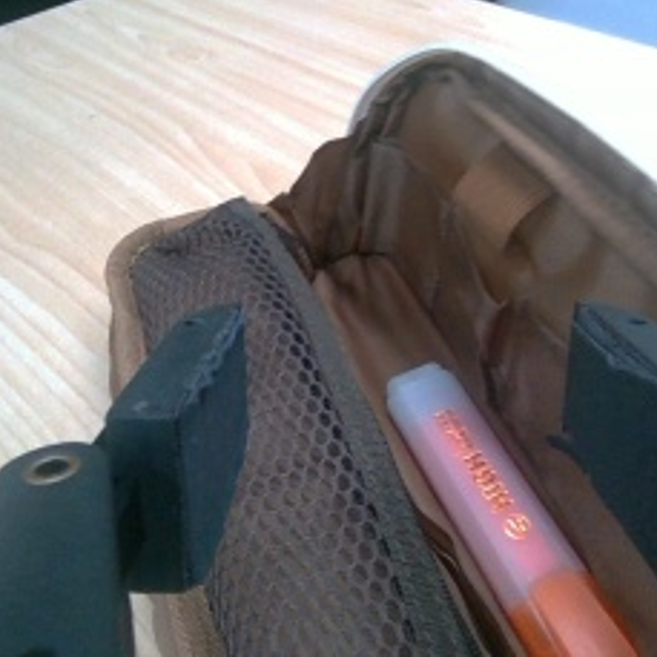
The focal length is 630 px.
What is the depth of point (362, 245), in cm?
25.1
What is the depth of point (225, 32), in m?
0.45
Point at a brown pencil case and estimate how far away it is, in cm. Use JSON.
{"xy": [469, 219], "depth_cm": 19.3}
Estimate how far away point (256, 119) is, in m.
0.36
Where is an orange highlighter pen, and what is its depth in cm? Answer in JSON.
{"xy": [535, 572], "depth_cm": 16.3}
